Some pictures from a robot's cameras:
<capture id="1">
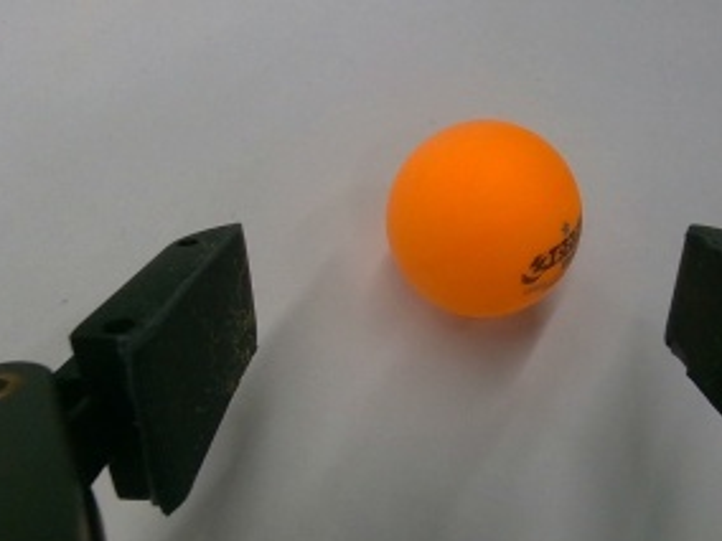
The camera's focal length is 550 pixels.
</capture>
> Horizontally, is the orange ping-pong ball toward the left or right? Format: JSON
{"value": "right"}
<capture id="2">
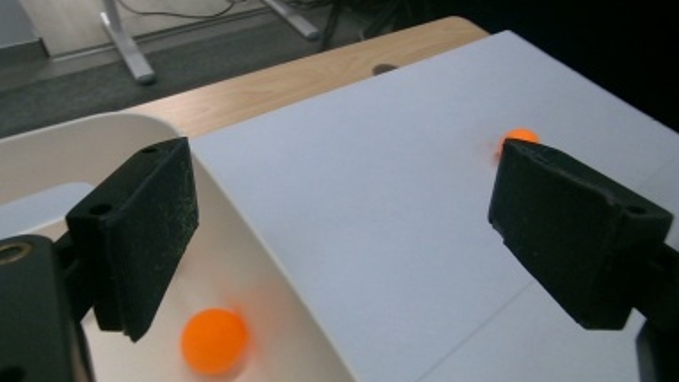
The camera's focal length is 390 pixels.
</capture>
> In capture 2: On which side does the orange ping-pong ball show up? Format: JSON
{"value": "left"}
